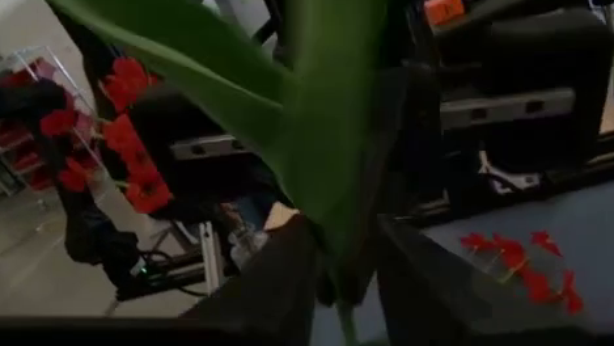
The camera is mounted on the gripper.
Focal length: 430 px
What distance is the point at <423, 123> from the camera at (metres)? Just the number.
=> 0.161
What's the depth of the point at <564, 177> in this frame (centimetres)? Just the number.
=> 51.6
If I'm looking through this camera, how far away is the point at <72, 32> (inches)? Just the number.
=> 20.4
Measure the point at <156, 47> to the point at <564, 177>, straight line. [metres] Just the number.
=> 0.548
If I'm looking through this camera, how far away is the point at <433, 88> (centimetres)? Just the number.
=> 16.2
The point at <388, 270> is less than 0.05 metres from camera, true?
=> No.
